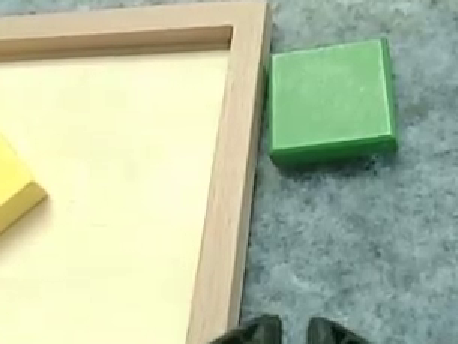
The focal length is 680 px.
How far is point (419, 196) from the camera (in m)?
0.181
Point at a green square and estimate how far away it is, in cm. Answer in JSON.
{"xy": [331, 93], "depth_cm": 18.8}
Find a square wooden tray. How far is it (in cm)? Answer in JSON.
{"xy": [131, 108], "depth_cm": 20.7}
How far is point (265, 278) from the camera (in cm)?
17.9
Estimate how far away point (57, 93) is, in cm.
21.5
